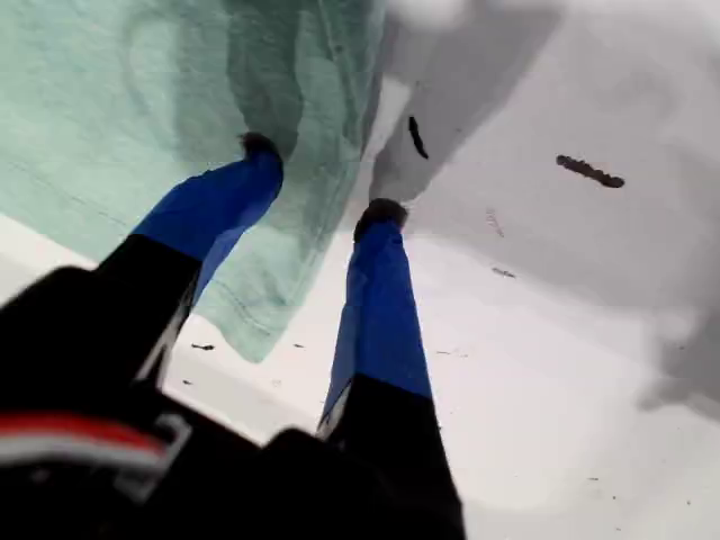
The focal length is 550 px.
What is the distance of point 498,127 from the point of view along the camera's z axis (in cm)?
13.8

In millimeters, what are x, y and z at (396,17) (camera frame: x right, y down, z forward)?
(9, -59, 129)

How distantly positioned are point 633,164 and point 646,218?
0.053 feet

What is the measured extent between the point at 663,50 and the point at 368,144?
0.072 meters

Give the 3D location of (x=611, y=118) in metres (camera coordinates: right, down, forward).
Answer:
(0.059, -0.035, 0.129)

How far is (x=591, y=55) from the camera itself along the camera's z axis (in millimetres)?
122

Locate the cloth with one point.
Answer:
(135, 102)

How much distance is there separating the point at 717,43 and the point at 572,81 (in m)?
0.028

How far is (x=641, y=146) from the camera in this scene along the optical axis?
131mm

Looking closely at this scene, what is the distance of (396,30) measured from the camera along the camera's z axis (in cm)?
13.2

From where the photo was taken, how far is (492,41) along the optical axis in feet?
0.413

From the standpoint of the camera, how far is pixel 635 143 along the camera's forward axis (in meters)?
0.131

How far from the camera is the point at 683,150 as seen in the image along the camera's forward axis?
129 mm

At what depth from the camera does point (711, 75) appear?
0.117 m

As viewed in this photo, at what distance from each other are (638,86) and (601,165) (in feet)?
0.066
